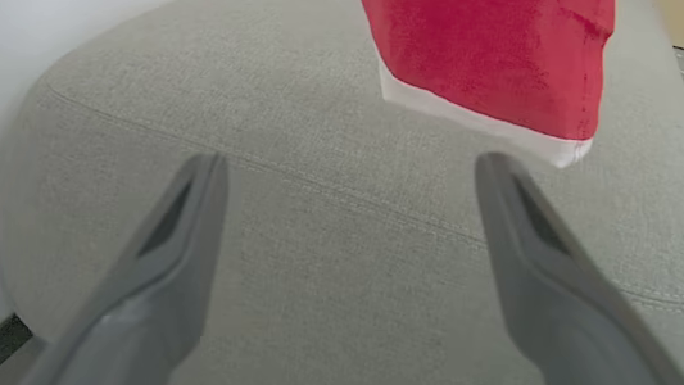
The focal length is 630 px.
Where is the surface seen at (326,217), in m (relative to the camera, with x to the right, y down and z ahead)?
(-0.009, 0.015, 0.397)

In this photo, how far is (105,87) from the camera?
1.457 feet

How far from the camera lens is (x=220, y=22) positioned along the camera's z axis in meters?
0.515

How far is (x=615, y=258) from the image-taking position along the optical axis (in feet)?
1.222

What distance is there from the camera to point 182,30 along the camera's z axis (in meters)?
0.498

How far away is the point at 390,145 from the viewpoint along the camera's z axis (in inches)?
16.05

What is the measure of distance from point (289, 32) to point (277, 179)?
0.533 ft

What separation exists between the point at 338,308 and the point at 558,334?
1.105 ft

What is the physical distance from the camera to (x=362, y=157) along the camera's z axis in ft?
1.322

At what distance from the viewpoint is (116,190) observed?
43.6cm

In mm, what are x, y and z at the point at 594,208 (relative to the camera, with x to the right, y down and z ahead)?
(157, 10, 389)

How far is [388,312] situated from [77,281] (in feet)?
0.784

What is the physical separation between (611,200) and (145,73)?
1.077 feet

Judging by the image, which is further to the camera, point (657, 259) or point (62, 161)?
point (62, 161)

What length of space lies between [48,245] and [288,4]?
28.2 centimetres

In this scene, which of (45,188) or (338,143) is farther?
(45,188)

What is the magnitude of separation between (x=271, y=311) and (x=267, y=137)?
0.368 ft

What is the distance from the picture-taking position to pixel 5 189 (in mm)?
487

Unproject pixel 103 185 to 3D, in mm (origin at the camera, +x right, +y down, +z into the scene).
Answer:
(-163, -6, 438)

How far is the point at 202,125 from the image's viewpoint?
1.380 feet
